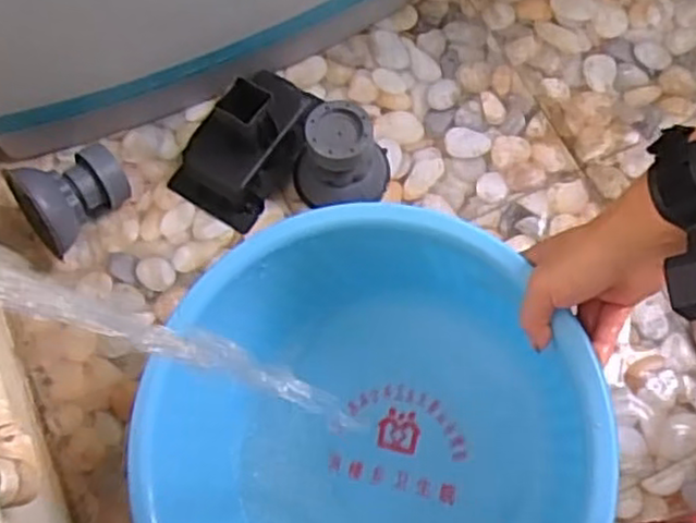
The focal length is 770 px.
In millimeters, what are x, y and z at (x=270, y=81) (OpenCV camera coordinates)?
(-88, -205, 875)

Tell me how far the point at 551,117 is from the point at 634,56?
137 millimetres

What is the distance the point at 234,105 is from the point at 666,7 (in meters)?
0.543

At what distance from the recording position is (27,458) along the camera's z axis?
1.768ft

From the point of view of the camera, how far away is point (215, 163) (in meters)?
0.818

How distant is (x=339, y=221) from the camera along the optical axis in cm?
57.8

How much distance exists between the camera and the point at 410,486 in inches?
26.20

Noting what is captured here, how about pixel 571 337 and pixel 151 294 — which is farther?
pixel 151 294

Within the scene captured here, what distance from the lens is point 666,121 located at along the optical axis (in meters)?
0.874

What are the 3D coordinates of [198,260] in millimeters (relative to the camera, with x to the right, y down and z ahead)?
(-156, -1, 806)

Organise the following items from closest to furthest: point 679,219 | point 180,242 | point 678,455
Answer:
point 679,219 < point 678,455 < point 180,242

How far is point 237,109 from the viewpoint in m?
0.774

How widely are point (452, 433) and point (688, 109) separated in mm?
485

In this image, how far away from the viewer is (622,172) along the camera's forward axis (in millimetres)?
849

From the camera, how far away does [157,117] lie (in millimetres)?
867

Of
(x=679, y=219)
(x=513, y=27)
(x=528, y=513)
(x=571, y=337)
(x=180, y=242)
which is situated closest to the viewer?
(x=679, y=219)

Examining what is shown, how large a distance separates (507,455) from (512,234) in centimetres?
26.2

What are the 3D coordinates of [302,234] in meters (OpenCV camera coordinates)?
(-0.035, -0.020, 0.588)

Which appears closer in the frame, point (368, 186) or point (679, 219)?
point (679, 219)

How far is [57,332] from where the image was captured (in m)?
0.778

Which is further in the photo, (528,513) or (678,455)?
(678,455)

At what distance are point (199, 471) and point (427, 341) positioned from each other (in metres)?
0.226

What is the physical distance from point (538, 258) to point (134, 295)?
1.432 feet
